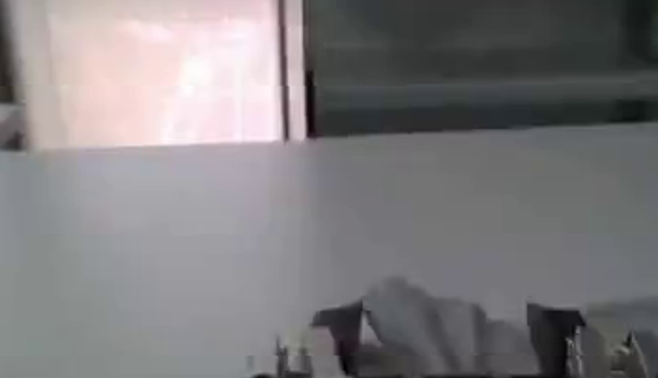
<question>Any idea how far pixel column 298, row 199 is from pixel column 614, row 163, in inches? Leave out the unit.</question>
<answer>11.6</answer>
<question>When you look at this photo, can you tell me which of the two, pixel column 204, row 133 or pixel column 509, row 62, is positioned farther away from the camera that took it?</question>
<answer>pixel column 204, row 133</answer>
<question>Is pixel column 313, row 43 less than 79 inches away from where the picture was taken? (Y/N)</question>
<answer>Y</answer>
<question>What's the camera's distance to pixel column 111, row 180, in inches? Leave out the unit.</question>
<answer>20.4</answer>
